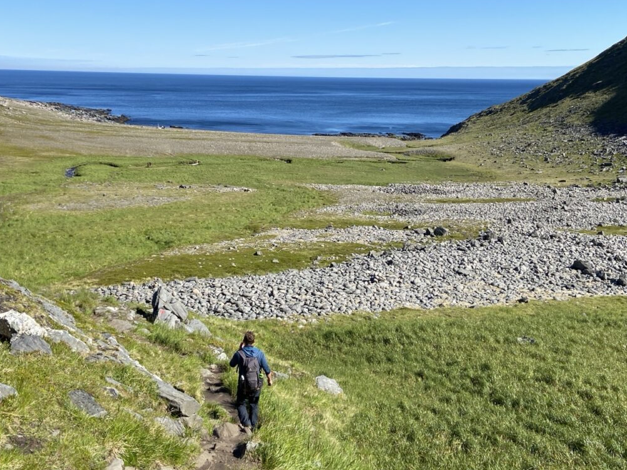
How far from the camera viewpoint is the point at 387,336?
24533 millimetres

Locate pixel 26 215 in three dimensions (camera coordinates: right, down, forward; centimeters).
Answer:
(-2791, -183, 4993)

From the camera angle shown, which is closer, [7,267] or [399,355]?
[399,355]

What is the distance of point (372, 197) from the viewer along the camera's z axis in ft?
219

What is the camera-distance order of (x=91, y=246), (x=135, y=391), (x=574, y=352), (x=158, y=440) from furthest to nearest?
(x=91, y=246) → (x=574, y=352) → (x=135, y=391) → (x=158, y=440)

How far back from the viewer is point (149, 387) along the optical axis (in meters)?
13.0

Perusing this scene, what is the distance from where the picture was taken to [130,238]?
145 ft

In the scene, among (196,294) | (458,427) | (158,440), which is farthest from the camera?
(196,294)

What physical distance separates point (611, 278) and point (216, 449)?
29.6m

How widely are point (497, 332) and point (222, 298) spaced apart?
15622 mm

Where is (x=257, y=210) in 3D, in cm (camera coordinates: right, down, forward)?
(-620, -263, 5660)

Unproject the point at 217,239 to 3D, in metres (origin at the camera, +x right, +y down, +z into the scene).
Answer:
(-8.43, 0.44, 45.19)

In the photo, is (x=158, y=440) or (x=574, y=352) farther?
(x=574, y=352)

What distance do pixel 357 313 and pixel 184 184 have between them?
4823 centimetres

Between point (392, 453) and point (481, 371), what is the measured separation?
675 cm

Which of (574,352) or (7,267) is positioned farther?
(7,267)

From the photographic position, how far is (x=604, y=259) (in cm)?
3513

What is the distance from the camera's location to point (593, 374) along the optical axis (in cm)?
1972

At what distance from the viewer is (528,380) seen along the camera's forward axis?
64.1 ft

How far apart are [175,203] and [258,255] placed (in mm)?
23364

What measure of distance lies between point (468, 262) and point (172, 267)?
21.3m

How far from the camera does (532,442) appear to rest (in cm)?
1567

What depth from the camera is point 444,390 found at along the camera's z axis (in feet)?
64.2
